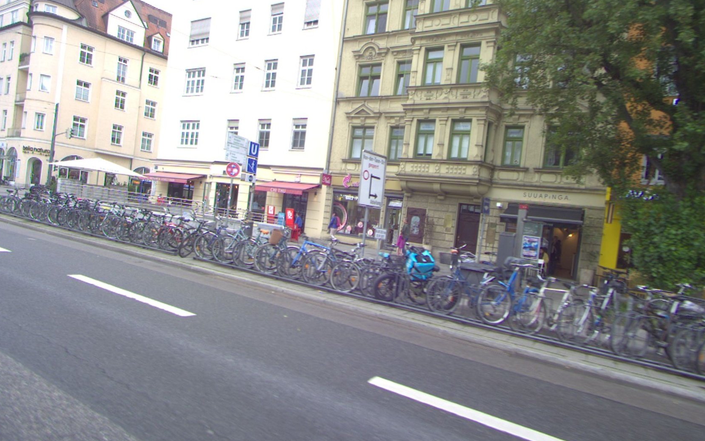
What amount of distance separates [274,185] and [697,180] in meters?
18.8

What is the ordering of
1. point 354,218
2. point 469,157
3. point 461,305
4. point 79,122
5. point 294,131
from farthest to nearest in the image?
1. point 79,122
2. point 354,218
3. point 294,131
4. point 469,157
5. point 461,305

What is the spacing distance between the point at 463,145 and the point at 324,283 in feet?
41.8

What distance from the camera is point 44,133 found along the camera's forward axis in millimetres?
42397

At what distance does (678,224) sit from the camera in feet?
32.4

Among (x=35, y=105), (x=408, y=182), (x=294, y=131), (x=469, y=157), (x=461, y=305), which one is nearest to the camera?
(x=461, y=305)

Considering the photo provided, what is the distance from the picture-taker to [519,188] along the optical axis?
739 inches

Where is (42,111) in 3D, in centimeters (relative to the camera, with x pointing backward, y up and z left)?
(-4221, 1076, 3184)

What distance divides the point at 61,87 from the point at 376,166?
44955 millimetres

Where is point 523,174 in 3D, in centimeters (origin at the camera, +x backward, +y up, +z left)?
(-1871, 196, -757)

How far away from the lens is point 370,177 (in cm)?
1276

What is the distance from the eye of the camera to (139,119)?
1940 inches

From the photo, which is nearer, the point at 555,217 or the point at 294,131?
the point at 555,217

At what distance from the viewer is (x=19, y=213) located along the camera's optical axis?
1588 centimetres

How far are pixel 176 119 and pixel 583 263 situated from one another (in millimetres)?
27889

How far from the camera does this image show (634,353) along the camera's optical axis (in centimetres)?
611

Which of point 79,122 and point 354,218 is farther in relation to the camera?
point 79,122

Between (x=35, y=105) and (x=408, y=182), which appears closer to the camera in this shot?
(x=408, y=182)

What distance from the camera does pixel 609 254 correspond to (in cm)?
1698

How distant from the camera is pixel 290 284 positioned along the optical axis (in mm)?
9026

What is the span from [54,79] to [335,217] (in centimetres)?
3965

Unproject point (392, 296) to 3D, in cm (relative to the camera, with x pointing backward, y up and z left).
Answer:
(-799, -140, -75)

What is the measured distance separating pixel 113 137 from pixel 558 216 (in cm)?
4763
